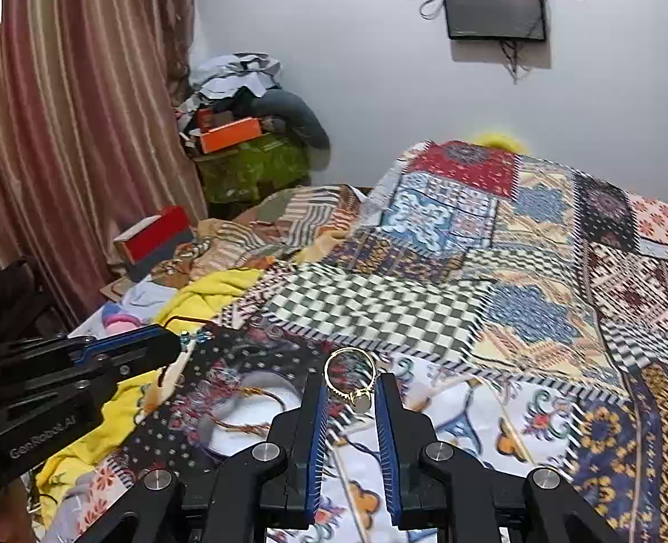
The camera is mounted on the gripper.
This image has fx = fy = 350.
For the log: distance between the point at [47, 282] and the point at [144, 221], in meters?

0.729 meters

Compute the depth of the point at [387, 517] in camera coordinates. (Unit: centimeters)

20.9 centimeters

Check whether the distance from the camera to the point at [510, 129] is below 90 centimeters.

nope

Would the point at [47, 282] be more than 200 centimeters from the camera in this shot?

nope

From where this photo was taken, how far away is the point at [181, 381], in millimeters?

398 millimeters

